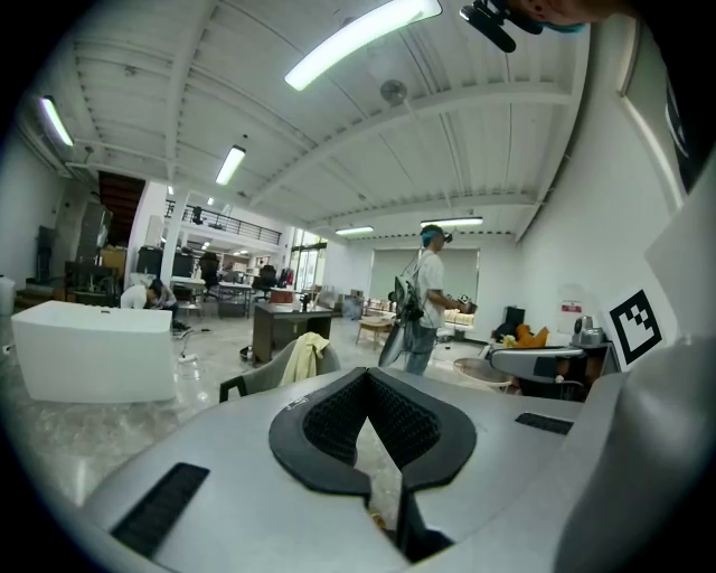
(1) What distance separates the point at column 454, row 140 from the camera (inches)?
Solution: about 55.9 in
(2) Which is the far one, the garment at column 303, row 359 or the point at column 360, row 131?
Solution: the point at column 360, row 131
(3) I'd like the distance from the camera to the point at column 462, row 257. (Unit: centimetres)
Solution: about 417.5 cm
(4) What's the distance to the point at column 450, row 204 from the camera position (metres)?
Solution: about 2.434 m
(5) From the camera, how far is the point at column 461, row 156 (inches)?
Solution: about 63.8 in
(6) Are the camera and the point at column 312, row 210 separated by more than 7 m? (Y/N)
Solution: N
